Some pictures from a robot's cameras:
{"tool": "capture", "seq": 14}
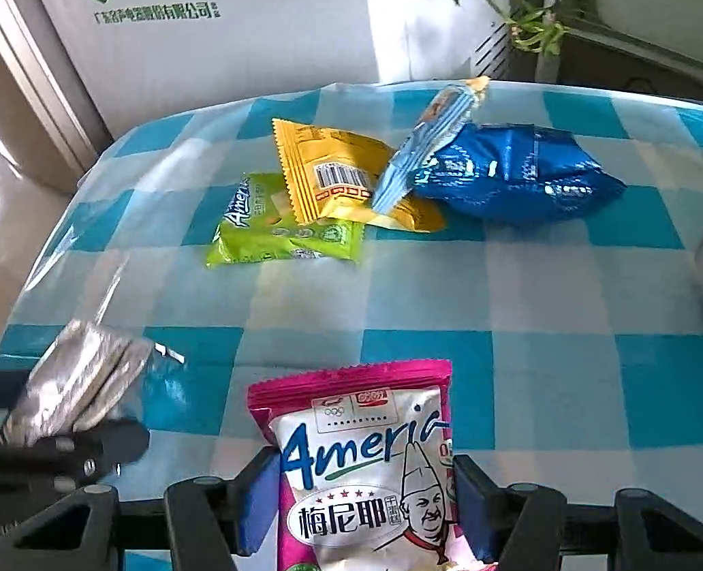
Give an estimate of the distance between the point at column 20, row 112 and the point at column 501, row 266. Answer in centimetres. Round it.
about 79 cm
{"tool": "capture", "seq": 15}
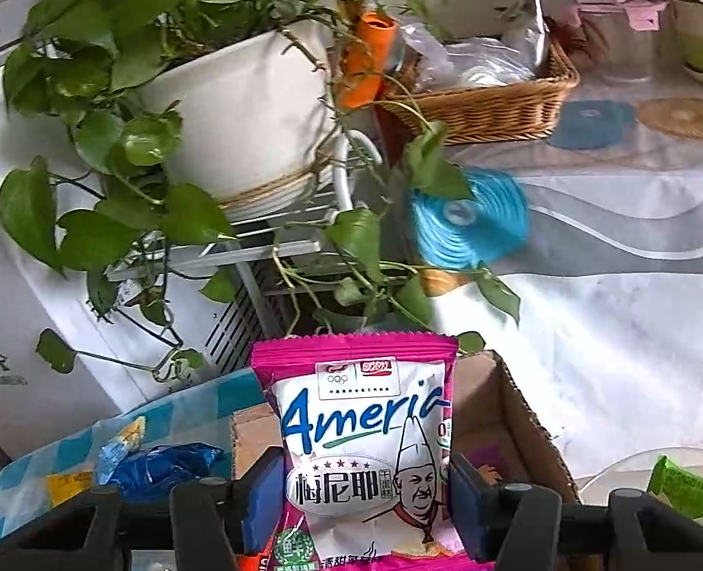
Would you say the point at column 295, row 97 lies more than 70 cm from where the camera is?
no
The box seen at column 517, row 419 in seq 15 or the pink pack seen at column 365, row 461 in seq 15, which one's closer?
the pink pack
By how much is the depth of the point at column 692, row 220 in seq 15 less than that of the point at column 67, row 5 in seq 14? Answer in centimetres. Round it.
13 cm
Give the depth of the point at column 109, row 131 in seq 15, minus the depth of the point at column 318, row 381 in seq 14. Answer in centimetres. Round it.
19 cm
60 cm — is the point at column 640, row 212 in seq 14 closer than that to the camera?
yes
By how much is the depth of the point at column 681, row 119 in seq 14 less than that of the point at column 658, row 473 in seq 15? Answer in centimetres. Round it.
11 cm
